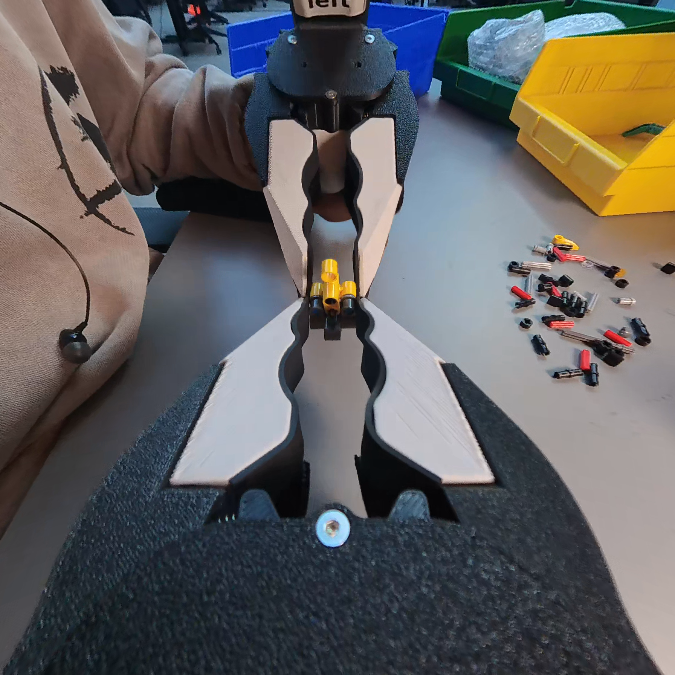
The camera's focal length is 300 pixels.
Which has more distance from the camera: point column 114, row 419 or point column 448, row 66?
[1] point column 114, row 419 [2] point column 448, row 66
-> [2] point column 448, row 66
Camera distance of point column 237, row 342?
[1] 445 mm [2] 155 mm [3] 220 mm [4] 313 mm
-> [3] 220 mm
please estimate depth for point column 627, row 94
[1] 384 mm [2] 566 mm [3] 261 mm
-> [1] 384 mm
